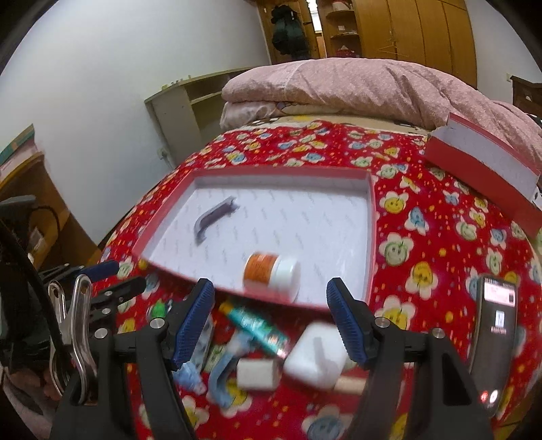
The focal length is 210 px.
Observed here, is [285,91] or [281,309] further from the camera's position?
[285,91]

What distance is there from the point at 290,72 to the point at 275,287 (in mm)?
814

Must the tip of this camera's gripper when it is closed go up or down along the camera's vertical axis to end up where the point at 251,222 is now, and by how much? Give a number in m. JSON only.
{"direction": "up", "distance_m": 0.044}

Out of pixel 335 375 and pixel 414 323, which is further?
pixel 414 323

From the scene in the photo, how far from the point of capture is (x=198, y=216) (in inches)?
11.62

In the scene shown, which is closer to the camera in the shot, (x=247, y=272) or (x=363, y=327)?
(x=363, y=327)

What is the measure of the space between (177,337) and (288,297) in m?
0.11

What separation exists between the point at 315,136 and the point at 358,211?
27.3cm

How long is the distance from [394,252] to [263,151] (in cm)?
33.2

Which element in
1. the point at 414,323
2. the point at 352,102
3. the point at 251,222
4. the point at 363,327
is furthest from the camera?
the point at 352,102

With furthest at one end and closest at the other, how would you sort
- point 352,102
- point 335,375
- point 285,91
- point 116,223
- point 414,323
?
point 116,223, point 285,91, point 352,102, point 414,323, point 335,375

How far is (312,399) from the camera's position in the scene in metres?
0.13

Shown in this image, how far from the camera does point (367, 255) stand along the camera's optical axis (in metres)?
0.19

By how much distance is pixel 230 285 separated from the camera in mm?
212

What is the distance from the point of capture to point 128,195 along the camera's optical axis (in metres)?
1.19

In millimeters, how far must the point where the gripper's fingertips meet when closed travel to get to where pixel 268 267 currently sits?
42

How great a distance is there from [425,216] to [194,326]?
26.6cm

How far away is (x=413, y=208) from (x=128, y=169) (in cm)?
153.8

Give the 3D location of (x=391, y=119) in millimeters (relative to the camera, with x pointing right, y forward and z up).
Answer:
(391, 532, 353)

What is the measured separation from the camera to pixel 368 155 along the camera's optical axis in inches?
13.09

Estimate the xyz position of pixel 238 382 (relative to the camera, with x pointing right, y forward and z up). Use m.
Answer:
(-0.025, 0.129, -0.121)

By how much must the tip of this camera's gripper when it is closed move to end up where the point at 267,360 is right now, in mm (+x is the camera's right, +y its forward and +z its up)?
(-4, 10, -68)

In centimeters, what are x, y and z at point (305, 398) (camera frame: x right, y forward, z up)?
(2.8, 12.8, -14.1)

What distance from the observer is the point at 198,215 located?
29.6 centimetres

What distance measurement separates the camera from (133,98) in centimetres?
100.6

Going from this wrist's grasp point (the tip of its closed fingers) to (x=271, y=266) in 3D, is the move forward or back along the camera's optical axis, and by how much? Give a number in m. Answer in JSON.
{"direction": "forward", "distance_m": 0.041}

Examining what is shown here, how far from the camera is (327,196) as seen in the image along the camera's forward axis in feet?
0.86
